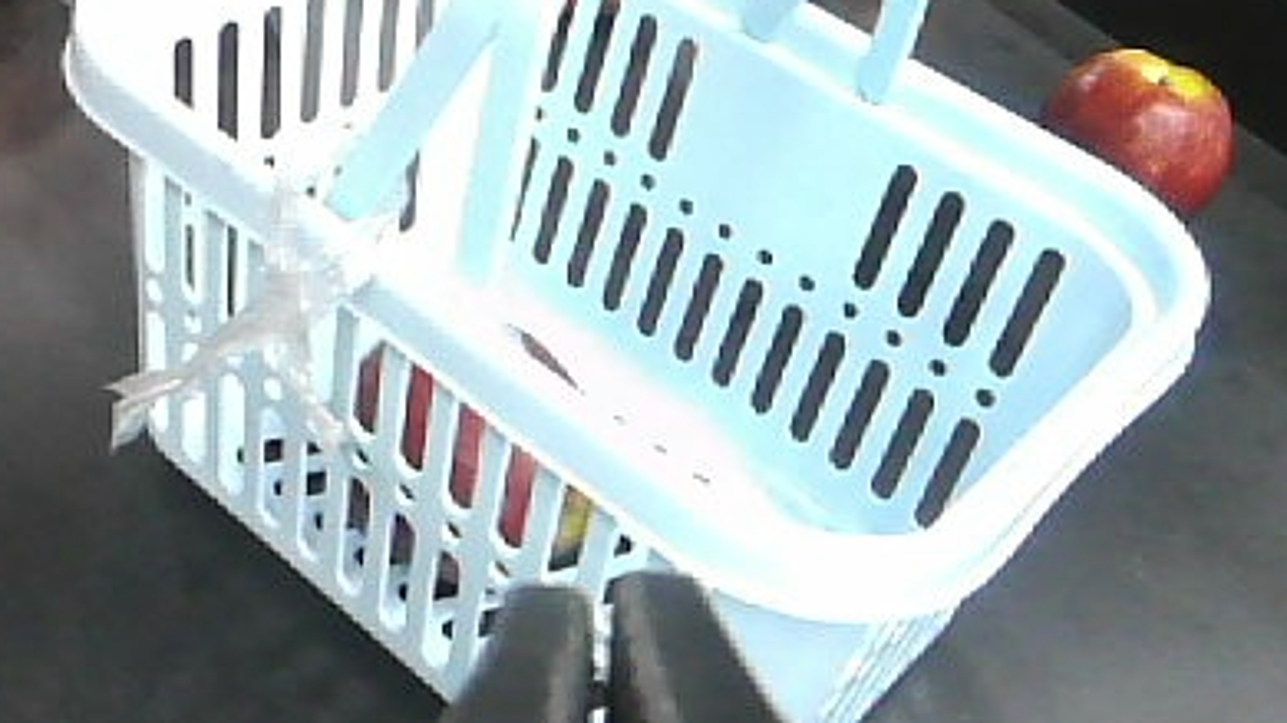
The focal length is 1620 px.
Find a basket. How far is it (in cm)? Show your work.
Location: (1037, 335)
Edges: (121, 442), (1130, 178)
Apparent span = √((1130 - 121)² + (442 - 178)²) = 1043 px
Physical span ≈ 31.0 cm
Depth = focal length · physical span / apparent span = 1620 · 31.0 / 1043 = 48.1 cm
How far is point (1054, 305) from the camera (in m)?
0.460
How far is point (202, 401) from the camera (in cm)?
45.8
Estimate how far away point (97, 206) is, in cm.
59.3
